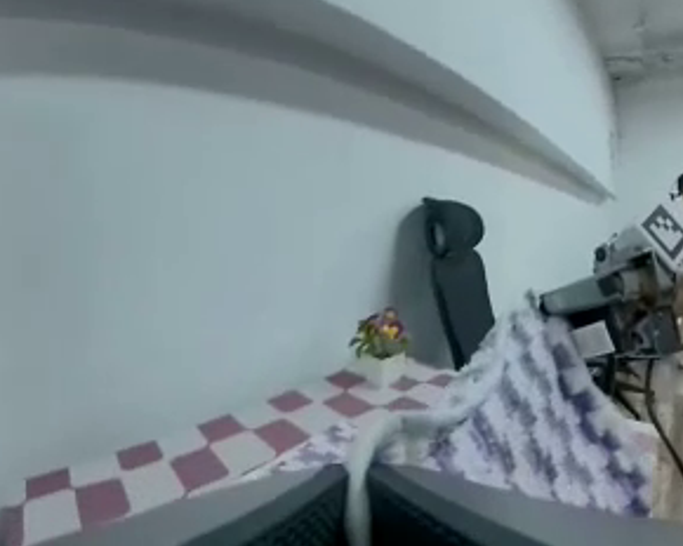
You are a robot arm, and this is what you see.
Given the spot at pixel x=208, y=224 and the spot at pixel x=81, y=387, return the one farther from the camera. -> That would be the spot at pixel x=208, y=224.
Of the two, the spot at pixel x=366, y=238 and the spot at pixel x=246, y=267, which is closest to the camera? -> The spot at pixel x=246, y=267 is closest.
How far away does the spot at pixel x=389, y=142 sit from the point where this was shot in centimeters? -> Looks like 91.8 centimetres.
Estimate the true distance between the spot at pixel x=389, y=142 and the spot at pixel x=168, y=347. Give it in centimeters. -> Around 73.0 centimetres.
Depth to the spot at pixel x=634, y=276, please. Give it in centimeters. -> Estimated at 30.0 centimetres.
Along the viewing direction, how far away is the spot at pixel x=168, y=347 in centimeters? -> 55.5 centimetres.
What is the distance between the spot at pixel x=246, y=267 and the spot at pixel x=208, y=224, measured point to point in centimeters? -> Around 10.6 centimetres.
